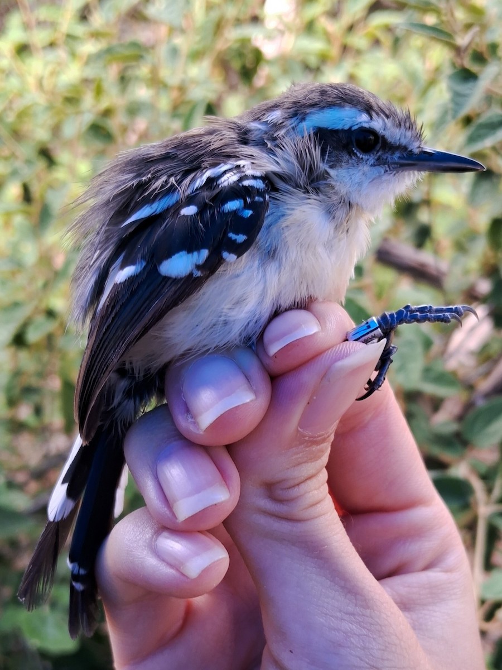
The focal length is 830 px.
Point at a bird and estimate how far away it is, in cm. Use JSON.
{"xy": [215, 275], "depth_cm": 13.3}
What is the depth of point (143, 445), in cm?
13.9
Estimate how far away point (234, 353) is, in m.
0.139
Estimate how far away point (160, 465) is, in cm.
13.6
